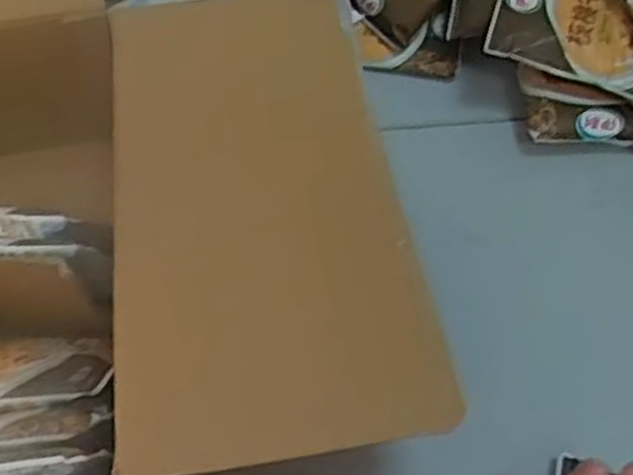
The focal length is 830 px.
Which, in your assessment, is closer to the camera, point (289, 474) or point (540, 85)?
point (289, 474)

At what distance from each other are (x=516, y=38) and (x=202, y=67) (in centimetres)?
21.1

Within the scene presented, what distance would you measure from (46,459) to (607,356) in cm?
39.3

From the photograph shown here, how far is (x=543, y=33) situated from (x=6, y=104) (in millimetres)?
361

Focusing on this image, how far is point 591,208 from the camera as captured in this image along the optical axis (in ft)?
1.796

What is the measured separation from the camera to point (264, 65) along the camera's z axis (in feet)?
1.541

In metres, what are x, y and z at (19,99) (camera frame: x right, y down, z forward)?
(-0.198, -0.092, 0.543)

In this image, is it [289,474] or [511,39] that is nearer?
[289,474]

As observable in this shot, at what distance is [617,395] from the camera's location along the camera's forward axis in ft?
1.902

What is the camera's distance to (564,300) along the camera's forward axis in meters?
0.582

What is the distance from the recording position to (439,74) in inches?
24.10

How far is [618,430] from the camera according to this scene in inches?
23.09

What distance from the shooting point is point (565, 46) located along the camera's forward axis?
542 millimetres

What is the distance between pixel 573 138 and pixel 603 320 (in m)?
0.124

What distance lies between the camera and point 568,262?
1.866 ft

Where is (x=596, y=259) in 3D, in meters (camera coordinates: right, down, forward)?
(0.183, 0.013, 0.553)

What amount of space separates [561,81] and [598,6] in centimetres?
5.5

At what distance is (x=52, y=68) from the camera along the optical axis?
52.5 centimetres

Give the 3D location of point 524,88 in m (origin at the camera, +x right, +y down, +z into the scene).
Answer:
(0.146, -0.105, 0.582)

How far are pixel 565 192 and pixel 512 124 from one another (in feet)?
0.195
